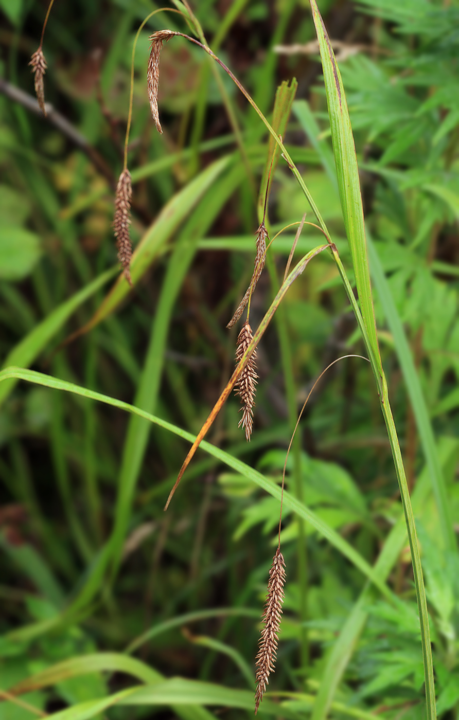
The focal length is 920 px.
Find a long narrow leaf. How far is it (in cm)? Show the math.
Pixel: (413, 396)
Edge pixels: (368, 236), (455, 547)
Span in pixels = √((455 - 368)² + (547 - 236)²) = 323 px
Physical span ≈ 12.0 cm
Depth = focal length · physical span / span in pixels = 920 · 12.0 / 323 = 34.2 cm
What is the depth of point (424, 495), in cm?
38.4
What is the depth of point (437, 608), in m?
0.315
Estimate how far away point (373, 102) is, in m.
0.373
